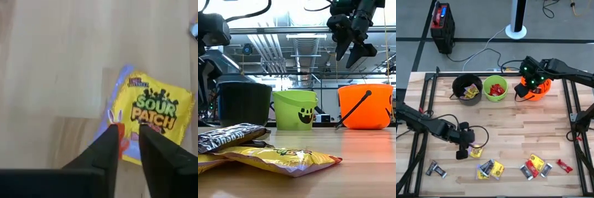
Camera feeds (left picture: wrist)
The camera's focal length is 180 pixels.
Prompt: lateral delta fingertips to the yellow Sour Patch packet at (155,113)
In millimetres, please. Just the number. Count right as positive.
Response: 28

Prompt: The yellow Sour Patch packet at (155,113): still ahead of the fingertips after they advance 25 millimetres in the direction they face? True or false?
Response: true

